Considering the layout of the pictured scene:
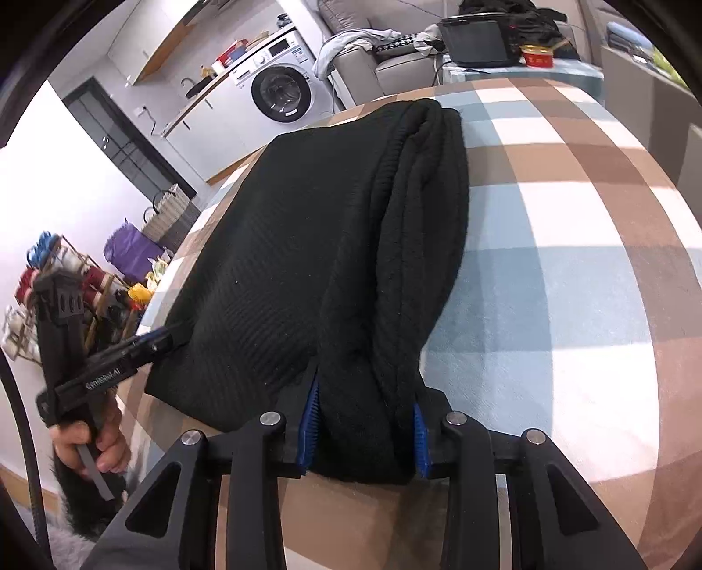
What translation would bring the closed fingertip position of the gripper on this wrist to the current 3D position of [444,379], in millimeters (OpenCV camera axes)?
(42, 4, 4)

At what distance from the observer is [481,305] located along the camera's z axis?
0.145 meters

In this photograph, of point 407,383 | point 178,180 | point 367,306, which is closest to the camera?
point 407,383

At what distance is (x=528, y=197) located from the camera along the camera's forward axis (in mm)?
166

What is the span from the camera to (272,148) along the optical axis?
322 millimetres

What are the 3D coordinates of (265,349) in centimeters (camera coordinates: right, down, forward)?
(-6.1, 3.0, 16.1)

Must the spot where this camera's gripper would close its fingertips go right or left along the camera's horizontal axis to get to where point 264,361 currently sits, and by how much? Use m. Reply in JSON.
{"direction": "left", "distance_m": 0.063}

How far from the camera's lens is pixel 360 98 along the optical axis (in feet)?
4.528

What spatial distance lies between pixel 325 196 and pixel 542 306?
17.9cm

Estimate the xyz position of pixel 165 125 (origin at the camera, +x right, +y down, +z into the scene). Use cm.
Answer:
(-239.5, -215.9, 204.0)

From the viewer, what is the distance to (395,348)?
0.107 meters

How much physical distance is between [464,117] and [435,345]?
0.293m

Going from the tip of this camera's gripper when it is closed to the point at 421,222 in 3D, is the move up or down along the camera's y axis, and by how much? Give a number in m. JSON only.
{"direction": "up", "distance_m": 0.081}

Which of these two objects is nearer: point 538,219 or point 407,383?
point 407,383

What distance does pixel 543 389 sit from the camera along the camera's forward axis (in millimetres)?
106

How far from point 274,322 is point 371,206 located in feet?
0.321

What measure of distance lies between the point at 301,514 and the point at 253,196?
0.959 ft

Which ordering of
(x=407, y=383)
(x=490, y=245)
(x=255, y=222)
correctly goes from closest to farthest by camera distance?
(x=407, y=383) → (x=490, y=245) → (x=255, y=222)

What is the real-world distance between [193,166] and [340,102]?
6.895 ft

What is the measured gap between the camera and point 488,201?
0.180 m

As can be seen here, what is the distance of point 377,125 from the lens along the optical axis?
0.240 m

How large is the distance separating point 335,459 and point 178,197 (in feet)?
5.902

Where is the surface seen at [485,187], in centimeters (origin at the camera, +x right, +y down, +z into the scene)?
(10.1, -9.4, 18.8)

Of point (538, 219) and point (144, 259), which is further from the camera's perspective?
point (144, 259)

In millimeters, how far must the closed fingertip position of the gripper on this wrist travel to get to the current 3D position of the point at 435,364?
40

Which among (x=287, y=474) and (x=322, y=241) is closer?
(x=287, y=474)

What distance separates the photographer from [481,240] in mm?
167
